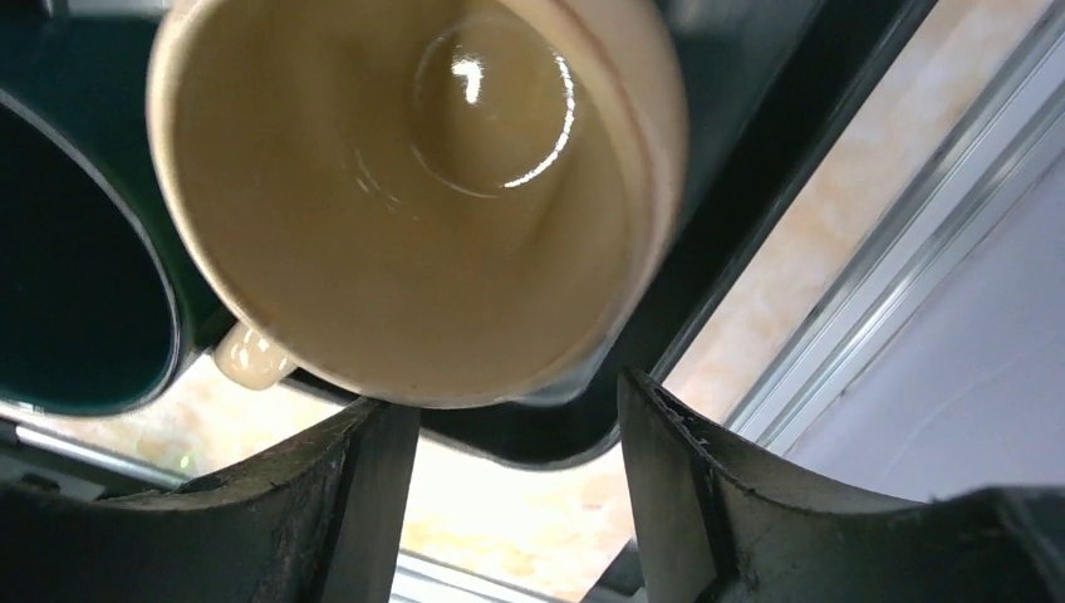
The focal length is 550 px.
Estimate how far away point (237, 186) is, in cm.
10.5
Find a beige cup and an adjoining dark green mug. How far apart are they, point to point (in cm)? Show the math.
Beige cup: pixel (420, 151), depth ≈ 15.4 cm
Adjoining dark green mug: pixel (112, 313), depth ≈ 15.8 cm
Gap across the image ≈ 10.3 cm
Depth gap = 15.8 - 15.4 = 0.4 cm
Straight-line distance = √(gap across the image² + depth gap²) = √(10.3² + 0.4²) = 10.3 cm
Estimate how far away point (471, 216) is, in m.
0.153
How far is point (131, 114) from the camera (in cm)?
11.4
